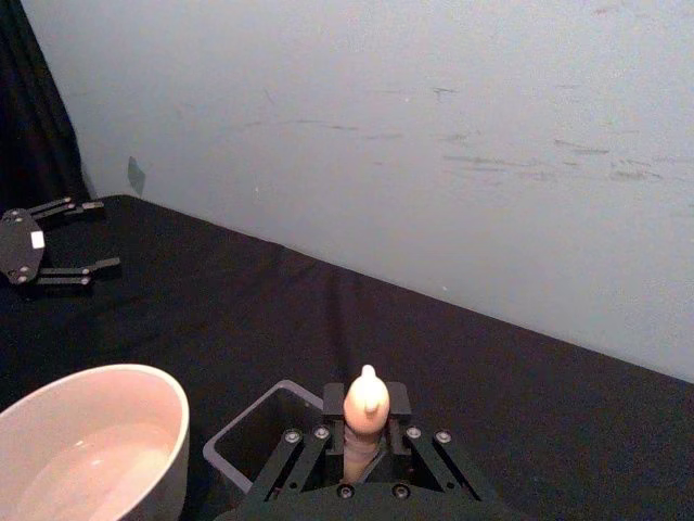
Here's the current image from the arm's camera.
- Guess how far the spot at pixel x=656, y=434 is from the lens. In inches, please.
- Maybe 12.2 in.
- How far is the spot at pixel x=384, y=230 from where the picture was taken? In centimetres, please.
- Around 48.7 cm.
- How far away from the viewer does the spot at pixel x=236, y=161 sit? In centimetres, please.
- Its depth is about 59.4 cm.
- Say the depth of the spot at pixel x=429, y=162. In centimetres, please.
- About 41.7 cm.
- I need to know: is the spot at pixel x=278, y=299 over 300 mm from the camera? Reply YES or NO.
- YES
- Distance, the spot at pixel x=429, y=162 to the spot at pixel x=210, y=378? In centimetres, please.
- Straight line: 28.9 cm.
